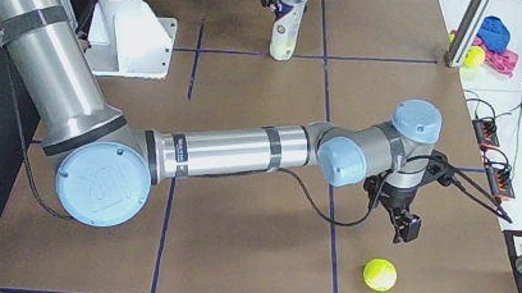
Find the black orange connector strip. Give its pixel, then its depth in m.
(499, 177), 1.287 m
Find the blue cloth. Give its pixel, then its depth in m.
(494, 33), 1.671 m
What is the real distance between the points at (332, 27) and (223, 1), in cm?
38.4
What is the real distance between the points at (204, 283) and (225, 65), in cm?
69.7
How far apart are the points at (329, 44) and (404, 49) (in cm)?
23.9
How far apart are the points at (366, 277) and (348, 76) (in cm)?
65.2
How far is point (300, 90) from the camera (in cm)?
139.1
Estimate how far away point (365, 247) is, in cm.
110.0
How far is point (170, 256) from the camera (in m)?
1.085
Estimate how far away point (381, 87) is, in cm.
139.5
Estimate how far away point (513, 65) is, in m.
1.580
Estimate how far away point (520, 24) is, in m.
1.723
